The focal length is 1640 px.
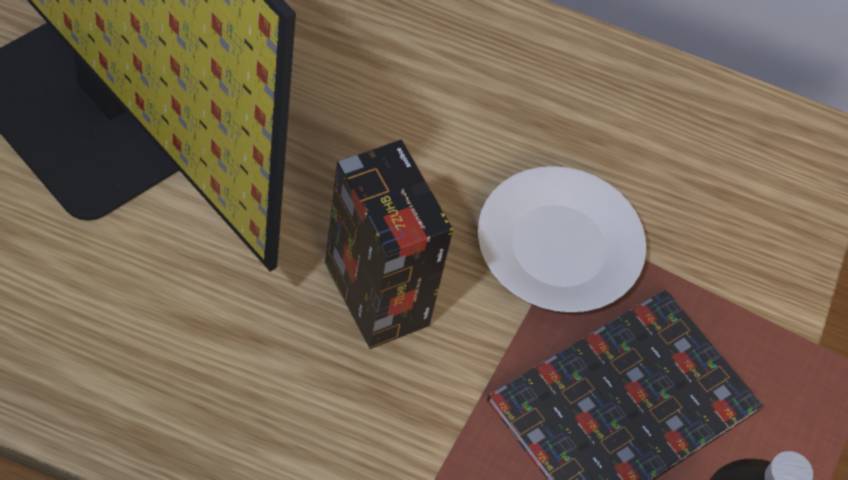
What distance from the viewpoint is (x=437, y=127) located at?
5.428 feet

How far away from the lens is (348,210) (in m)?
1.427

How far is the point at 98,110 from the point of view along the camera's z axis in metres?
1.607

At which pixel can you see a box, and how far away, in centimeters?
[386,243], 137.1 centimeters

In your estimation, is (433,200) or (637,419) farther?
(637,419)

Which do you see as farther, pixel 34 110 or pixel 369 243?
pixel 34 110

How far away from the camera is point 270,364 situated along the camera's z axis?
1.496 m

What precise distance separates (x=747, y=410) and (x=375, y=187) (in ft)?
1.346

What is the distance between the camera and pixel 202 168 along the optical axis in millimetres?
1441

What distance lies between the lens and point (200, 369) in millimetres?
1485

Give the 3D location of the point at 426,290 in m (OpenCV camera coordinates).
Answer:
(0.002, 0.045, 1.465)

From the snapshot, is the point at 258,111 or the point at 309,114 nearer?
the point at 258,111

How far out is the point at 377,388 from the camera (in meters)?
1.495

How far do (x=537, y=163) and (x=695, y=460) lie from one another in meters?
0.343

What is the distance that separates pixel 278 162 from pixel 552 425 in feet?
1.217

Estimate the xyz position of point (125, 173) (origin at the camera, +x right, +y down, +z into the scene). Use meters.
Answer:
(-0.286, -0.064, 1.572)

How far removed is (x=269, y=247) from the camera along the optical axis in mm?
1417

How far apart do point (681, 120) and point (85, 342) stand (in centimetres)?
64.6
